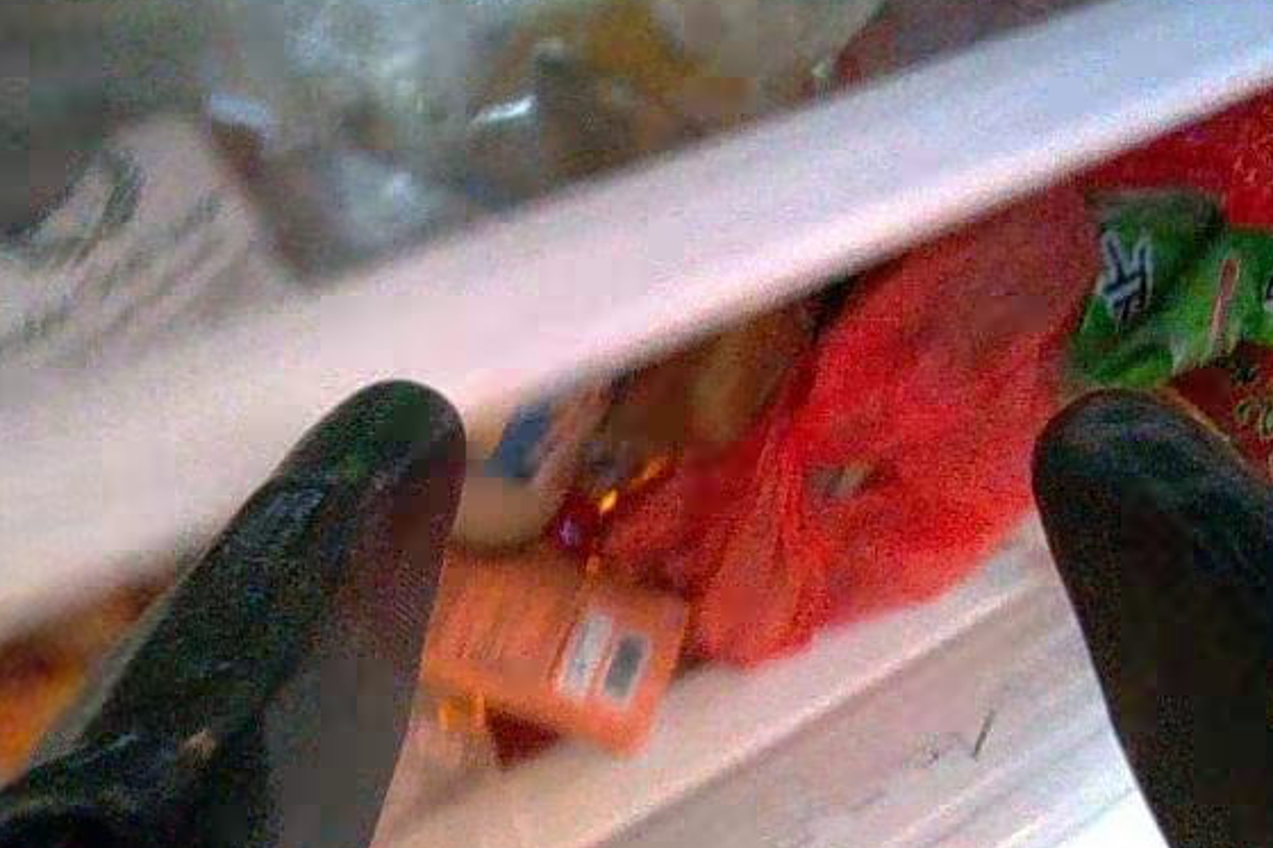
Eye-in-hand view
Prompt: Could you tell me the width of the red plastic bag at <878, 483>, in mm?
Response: 84 mm

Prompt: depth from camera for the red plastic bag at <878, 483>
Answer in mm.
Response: 294 mm

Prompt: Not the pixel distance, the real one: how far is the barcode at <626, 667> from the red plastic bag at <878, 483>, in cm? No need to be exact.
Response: 10 cm

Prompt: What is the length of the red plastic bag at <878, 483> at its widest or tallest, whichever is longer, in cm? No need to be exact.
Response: 18 cm

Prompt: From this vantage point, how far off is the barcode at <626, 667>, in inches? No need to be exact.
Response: 11 in

